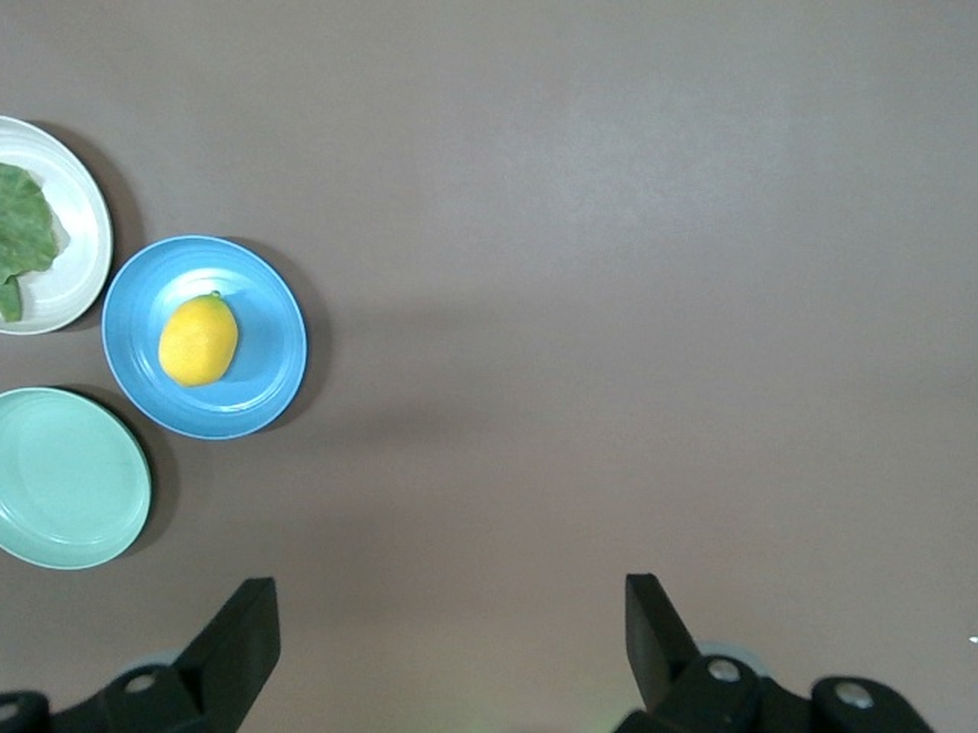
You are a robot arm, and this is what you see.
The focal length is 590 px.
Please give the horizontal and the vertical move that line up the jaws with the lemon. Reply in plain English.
Pointing the fingers straight at the lemon calls for a shift of 0.247 metres left and 0.041 metres up.

